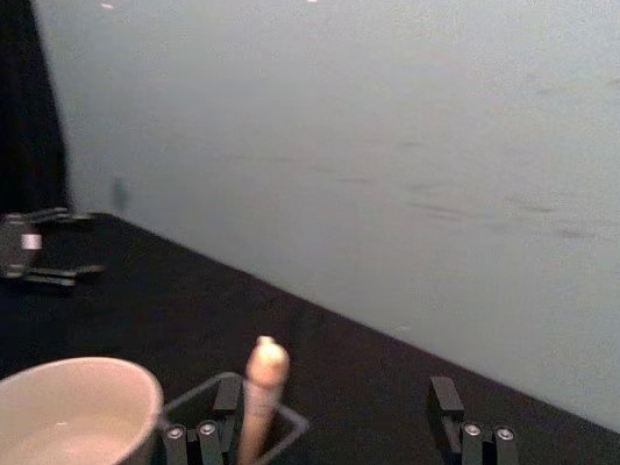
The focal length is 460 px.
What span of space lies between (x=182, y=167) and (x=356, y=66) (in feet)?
1.176

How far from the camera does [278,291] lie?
620mm

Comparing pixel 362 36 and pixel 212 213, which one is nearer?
pixel 362 36

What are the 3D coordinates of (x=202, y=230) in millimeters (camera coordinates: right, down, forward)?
(-171, -2, 734)

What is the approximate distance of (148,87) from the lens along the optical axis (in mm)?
726

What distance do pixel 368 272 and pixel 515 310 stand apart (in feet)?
0.551

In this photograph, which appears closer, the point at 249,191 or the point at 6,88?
the point at 249,191

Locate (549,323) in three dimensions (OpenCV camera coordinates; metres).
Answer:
(0.219, 0.084, 0.411)

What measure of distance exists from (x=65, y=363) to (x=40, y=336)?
194mm

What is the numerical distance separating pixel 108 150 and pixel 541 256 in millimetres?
761

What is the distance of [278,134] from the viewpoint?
0.572 m

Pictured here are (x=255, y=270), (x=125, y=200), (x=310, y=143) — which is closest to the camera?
(x=310, y=143)

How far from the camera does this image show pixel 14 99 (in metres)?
0.899

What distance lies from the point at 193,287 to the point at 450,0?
1.494 ft

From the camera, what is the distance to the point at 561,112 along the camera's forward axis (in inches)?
14.26

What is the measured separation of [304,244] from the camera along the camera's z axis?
1.946 feet

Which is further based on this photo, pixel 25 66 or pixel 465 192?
pixel 25 66

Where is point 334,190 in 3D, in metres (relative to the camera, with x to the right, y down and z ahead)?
(0.029, -0.049, 0.536)

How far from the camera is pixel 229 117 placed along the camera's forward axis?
0.622 metres

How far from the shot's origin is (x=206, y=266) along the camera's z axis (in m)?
0.693

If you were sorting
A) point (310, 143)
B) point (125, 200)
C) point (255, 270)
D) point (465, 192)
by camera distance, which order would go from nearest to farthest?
point (465, 192) < point (310, 143) < point (255, 270) < point (125, 200)

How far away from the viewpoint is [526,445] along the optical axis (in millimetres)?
368

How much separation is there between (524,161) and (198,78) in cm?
44.7
